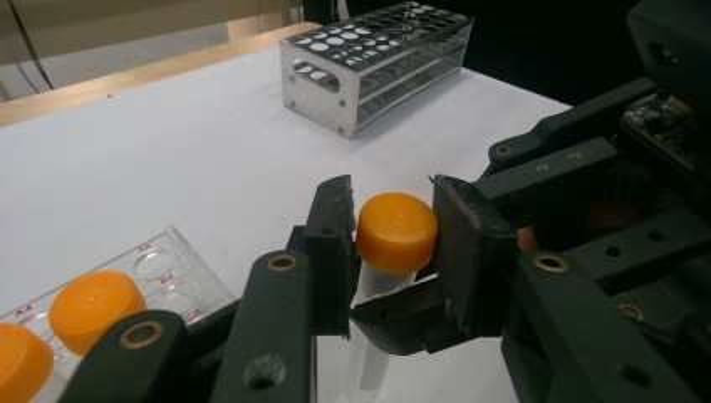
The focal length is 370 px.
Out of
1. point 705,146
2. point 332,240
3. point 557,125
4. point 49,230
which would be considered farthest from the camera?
point 49,230

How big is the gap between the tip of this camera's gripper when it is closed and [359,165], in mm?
239

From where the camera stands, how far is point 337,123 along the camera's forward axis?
0.375 meters

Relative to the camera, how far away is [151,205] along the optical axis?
292 mm

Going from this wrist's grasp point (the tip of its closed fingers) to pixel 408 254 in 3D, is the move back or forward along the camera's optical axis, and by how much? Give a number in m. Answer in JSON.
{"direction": "back", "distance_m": 0.021}

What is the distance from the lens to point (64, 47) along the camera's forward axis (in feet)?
4.065

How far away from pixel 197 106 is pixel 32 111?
0.637 ft

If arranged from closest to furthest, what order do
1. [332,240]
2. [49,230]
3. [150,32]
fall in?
[332,240]
[49,230]
[150,32]

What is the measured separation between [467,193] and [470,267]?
23mm

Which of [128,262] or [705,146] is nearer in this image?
[705,146]

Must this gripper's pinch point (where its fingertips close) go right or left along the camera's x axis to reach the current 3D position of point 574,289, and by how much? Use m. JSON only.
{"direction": "right", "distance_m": 0.027}

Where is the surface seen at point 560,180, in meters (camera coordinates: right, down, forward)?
(0.064, -0.007, 0.113)

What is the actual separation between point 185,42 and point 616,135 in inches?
100.66

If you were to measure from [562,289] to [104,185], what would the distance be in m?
0.348

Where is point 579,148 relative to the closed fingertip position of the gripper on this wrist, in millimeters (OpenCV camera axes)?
(62, -19, 4)

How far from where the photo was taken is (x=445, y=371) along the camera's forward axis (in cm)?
21.1

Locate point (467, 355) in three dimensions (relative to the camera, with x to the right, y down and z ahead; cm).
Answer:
(6.8, 9.3, 21.9)

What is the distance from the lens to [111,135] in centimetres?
35.7

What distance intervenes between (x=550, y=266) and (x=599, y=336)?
0.063ft

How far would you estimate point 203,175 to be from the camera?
0.323 m

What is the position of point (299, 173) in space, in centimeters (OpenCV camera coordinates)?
(-5.1, -2.5, 33.3)

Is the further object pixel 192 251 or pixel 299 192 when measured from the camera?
pixel 299 192

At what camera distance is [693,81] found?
9.7 centimetres

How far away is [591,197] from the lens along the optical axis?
0.118m

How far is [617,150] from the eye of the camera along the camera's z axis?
111mm

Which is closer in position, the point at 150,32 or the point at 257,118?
the point at 257,118

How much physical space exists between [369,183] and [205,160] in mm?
155
